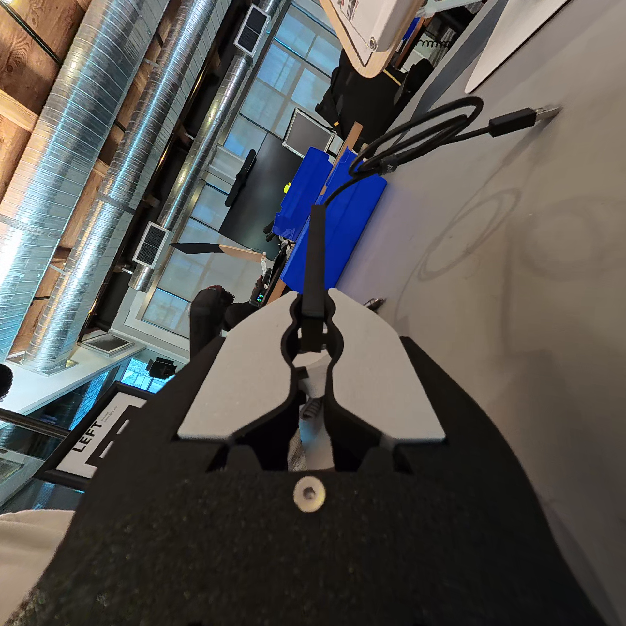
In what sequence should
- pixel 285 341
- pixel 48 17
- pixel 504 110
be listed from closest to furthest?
pixel 285 341, pixel 504 110, pixel 48 17

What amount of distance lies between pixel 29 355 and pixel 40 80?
2760mm

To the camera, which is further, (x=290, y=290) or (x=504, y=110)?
(x=290, y=290)

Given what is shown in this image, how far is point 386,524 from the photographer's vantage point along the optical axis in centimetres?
4.6

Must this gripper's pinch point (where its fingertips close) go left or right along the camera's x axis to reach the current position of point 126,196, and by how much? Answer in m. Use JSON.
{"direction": "left", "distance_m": 2.130}

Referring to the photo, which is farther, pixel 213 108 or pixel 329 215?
pixel 213 108

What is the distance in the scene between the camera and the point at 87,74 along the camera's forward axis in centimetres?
212.5

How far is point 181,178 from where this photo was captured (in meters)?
4.279

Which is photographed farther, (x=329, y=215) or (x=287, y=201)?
(x=287, y=201)

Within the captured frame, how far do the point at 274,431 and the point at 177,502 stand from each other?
0.087 ft

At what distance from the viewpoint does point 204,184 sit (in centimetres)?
499.8

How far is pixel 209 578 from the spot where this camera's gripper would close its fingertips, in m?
0.116

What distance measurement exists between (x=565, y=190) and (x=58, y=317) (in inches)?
164.13

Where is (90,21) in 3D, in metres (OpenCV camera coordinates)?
(-1.764, -2.318, 2.085)

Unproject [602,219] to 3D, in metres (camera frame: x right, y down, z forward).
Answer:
(0.131, -0.043, 0.119)

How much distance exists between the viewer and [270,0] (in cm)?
410.4

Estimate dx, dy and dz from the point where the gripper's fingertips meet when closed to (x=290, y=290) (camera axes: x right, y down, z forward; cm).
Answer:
(-8.1, -7.3, 80.1)

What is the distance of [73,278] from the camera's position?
2.968 meters

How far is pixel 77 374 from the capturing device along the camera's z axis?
3328mm

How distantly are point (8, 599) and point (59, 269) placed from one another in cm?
402.0

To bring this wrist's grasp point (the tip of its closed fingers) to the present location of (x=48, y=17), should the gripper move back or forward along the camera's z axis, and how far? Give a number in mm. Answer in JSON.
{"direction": "forward", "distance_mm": 2076}

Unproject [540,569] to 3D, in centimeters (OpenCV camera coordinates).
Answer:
(3.8, 4.3, 4.4)

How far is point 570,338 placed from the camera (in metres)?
0.110

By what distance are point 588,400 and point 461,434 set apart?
72 millimetres

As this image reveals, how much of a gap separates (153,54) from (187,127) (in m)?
1.174

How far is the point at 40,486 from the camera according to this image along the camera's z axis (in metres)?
3.159

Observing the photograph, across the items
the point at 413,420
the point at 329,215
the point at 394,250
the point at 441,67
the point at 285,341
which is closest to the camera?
the point at 413,420
